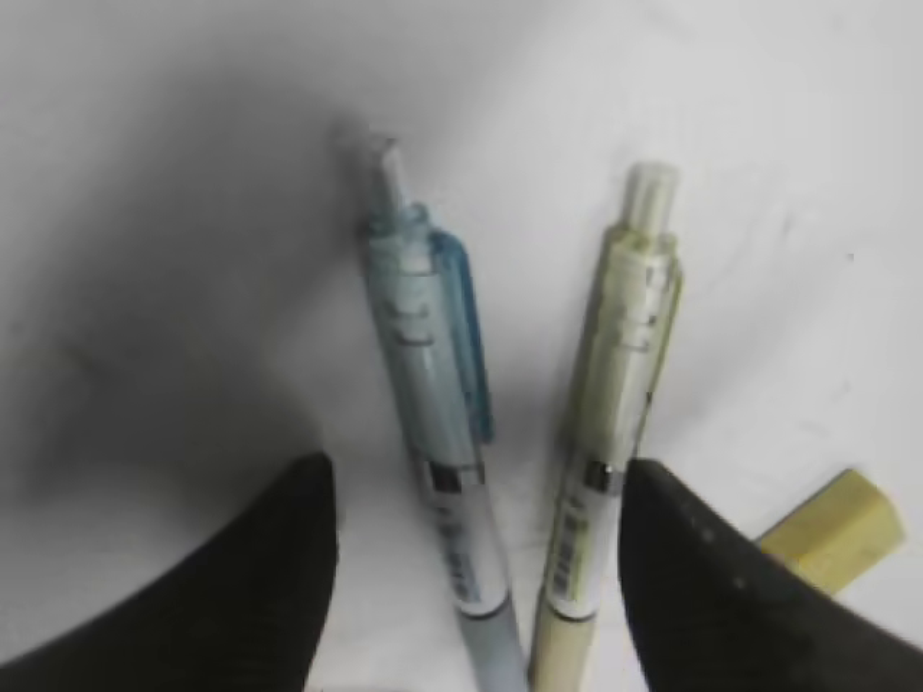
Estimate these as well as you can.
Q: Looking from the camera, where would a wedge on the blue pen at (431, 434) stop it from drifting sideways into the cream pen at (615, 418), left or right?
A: right
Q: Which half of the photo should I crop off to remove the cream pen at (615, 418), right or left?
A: right
